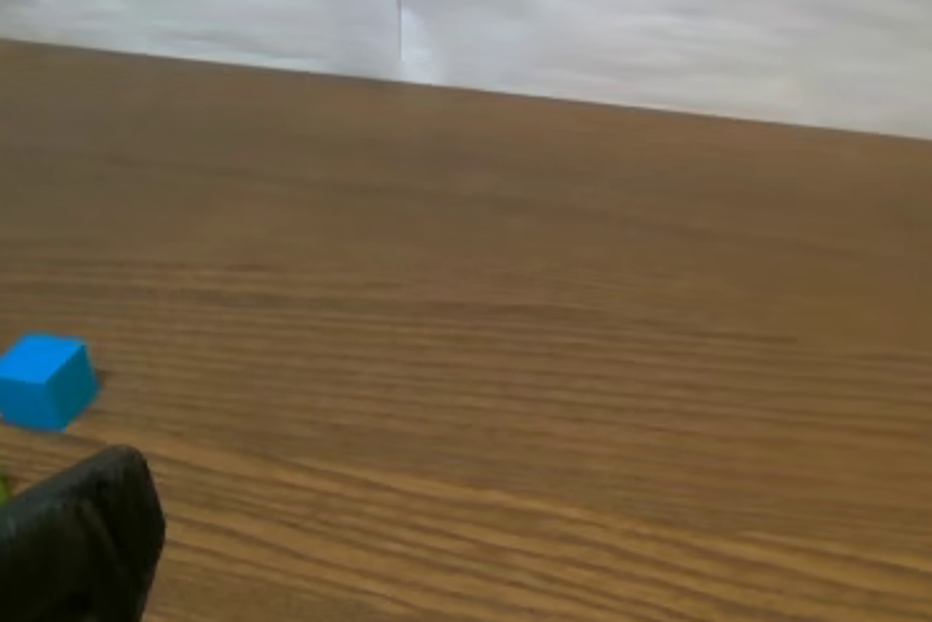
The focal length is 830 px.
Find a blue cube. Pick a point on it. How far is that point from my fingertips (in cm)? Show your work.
Where the fingertips would meet: at (552, 497), depth ≈ 9.9 cm
Blue cube: at (41, 382), depth ≈ 31.9 cm
Ahead = object depth - fingertip depth = 31.9 - 9.9 = 22.0 cm
Right of the fingertips ≈ -19.7 cm
Down from the fingertips ≈ 2.4 cm
Straight-line distance = √(ahead² + right² + down²) = √(22.0² + (-19.7)² + 2.4²) = 29.6 cm
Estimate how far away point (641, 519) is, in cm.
31.1
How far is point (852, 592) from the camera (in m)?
0.29
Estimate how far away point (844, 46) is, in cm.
58.4
